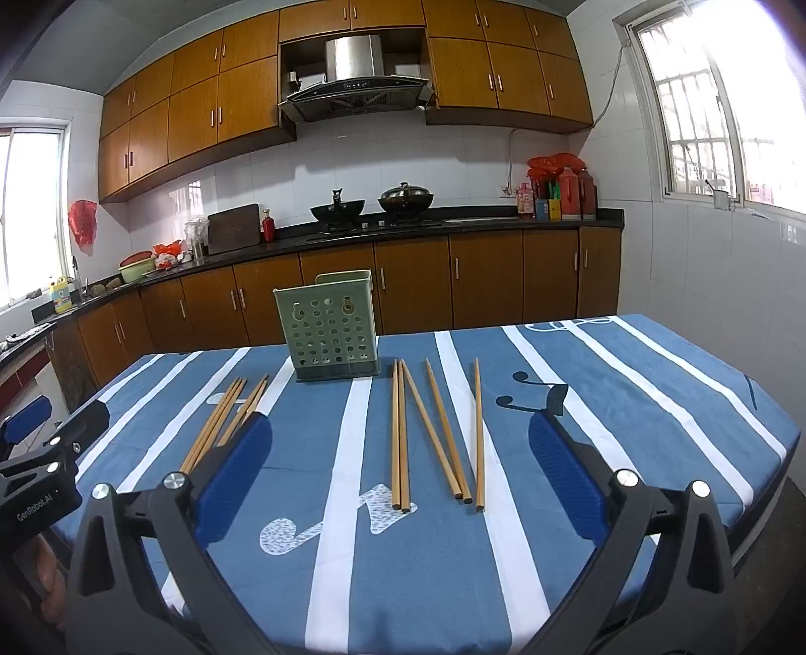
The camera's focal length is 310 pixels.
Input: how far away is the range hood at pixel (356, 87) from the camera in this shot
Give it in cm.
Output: 128.3
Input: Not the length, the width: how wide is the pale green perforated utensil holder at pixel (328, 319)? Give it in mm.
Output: 127
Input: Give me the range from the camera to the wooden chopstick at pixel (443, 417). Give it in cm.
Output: 33.2
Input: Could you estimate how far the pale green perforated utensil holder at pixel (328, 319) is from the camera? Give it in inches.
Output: 16.0
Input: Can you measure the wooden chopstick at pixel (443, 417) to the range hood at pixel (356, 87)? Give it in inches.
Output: 67.6
